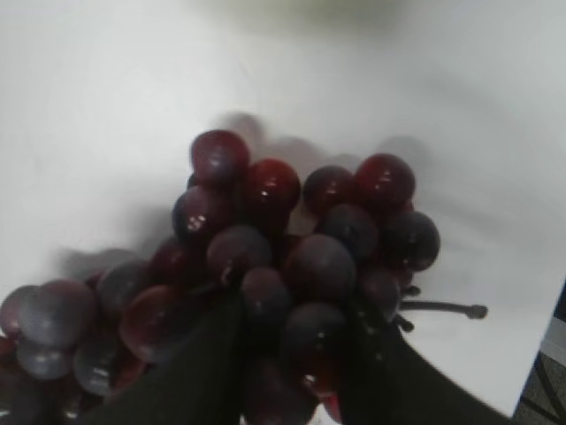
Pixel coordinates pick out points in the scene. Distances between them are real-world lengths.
dist point (x=40, y=21) to point (x=551, y=293): 20.7 cm
dist point (x=195, y=359) to point (x=87, y=39): 12.0 cm
dist point (x=5, y=181) to point (x=414, y=246): 14.9 cm
range to point (x=40, y=21): 14.8 cm
measured depth of point (x=87, y=39): 14.9 cm
point (x=414, y=246) depth (from camera): 11.9 cm
point (x=353, y=261) depth (from camera): 10.6 cm
distance from camera to point (x=5, y=181): 16.5 cm
